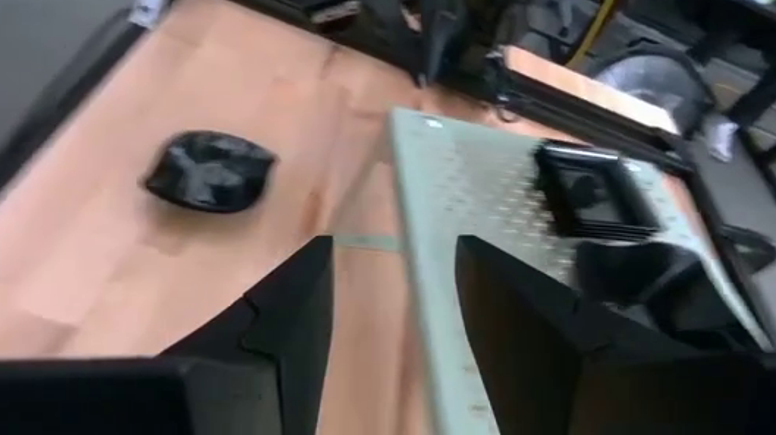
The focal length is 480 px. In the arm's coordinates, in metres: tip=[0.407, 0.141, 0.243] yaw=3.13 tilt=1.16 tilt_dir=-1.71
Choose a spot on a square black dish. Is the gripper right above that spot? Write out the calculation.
Square black dish: pixel (597, 202)
Spot straight below the gripper: below the image
Error right in the image ≈ 0.160 m
Error up in the image ≈ 0.120 m
Image right, in the arm's axes = (cos(yaw), sin(yaw)) = (cos(3.13), sin(3.13)) = (-1.000, 0.012)
Image up, in the arm's axes = (-sin(yaw), cos(yaw)) = (-0.012, -1.000)
Move = error right × image right + error up × image up = 0.160 × (-1.000, 0.012) + 0.120 × (-0.012, -1.000) = (-0.161, -0.118) m
Goal = tip + move = (0.407, 0.141) + (-0.161, -0.118) = (0.246, 0.023) m
Length of the move = √((-0.161)² + (-0.118)²) = 0.200 m
Lined up (within 0.02 m)? 0.200 ≥ 0.02, so no
